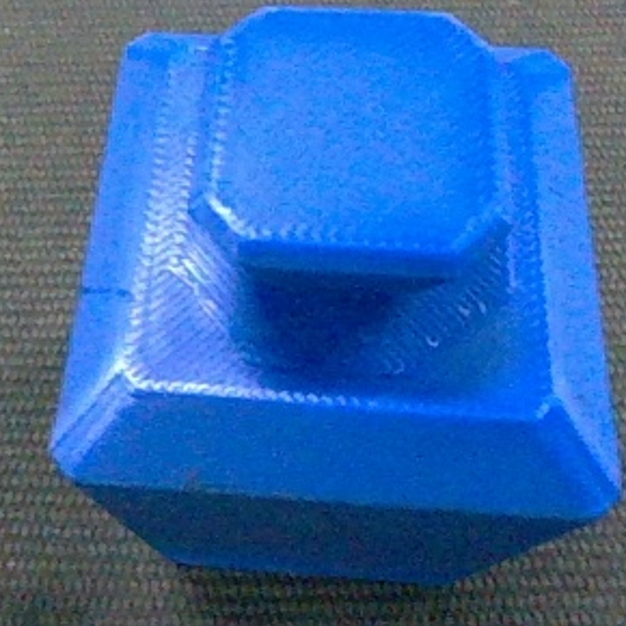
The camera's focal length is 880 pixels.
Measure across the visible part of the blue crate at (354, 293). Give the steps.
Physical size ≈ 4.6 cm
Endpoints: (82, 279), (597, 306)
Size in the image = sqrt((597 - 82)^2 + (306 - 279)^2) = 516 px
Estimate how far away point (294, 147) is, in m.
0.066
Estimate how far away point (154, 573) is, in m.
0.125
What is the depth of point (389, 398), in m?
0.069
